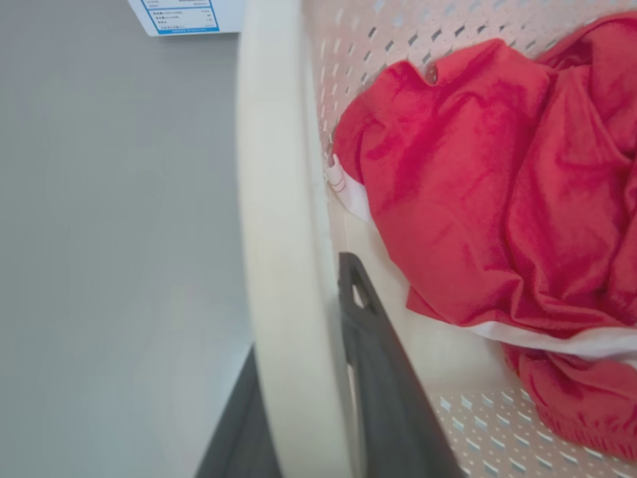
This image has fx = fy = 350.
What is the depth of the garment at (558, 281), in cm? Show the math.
Real span ≈ 19.7 cm
Edges: (558, 43), (558, 434)
Span in pixels = 434 − 43 = 391 px
Distance = focal length × real span / span in pixels = 350 × 19.7 / 391 = 17.6 cm
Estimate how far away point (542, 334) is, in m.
0.160
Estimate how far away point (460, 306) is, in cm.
17.2
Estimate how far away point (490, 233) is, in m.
0.180
